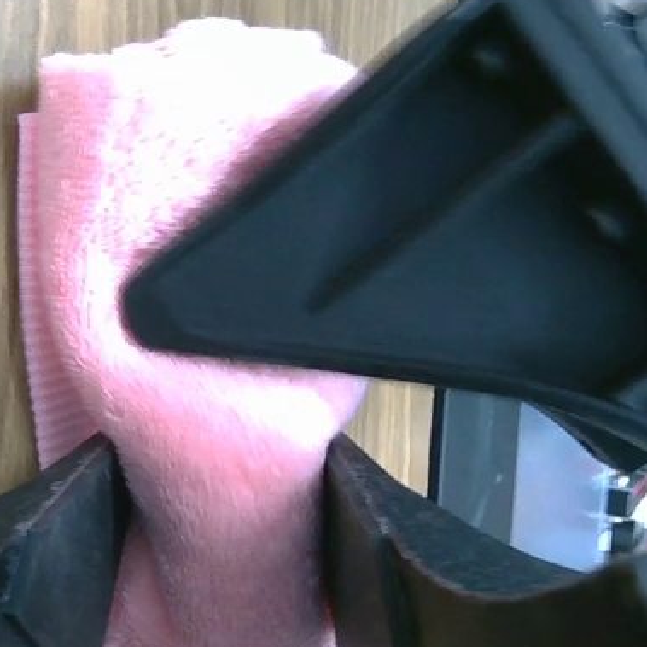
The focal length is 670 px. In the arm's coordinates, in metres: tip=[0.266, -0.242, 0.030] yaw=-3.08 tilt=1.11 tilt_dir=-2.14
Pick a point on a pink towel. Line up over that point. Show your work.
Pink towel: at (224, 436)
Going straight down, the gripper lands at: (144, 429)
Offset right in the picture ≈ -0.021 m, after correcting for the viewing angle (in raw pixels, the point is right of the landing spot)
Offset up in the picture ≈ 0.006 m
Picture right, in the arm's axes = (cos(yaw), sin(yaw)) = (cos(-3.08), sin(-3.08)) = (-0.998, -0.062)
Picture up, in the arm's axes = (-sin(yaw), cos(yaw)) = (0.062, -0.998)
Move = offset right × picture right + offset up × picture up = -0.021 × (-0.998, -0.062) + 0.006 × (0.062, -0.998) = (0.021, -0.005) m
Goal = tip + move = (0.266, -0.242) + (0.021, -0.005) = (0.287, -0.247) m
Distance to move = √(0.021² + (-0.005)²) = 0.022 m
Already lined up (within 0.02 m)? 0.022 ≥ 0.02, so no
